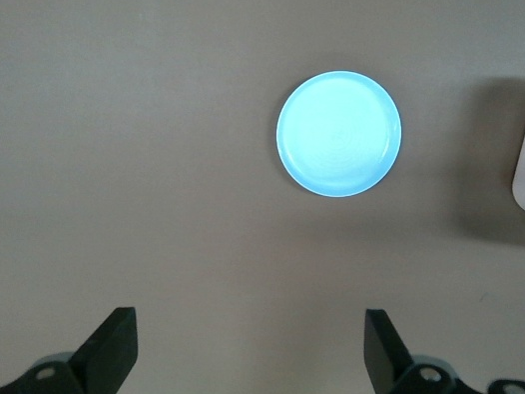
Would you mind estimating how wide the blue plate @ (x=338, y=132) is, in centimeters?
18.4 centimeters
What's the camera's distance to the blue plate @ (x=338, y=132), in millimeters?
584 millimeters
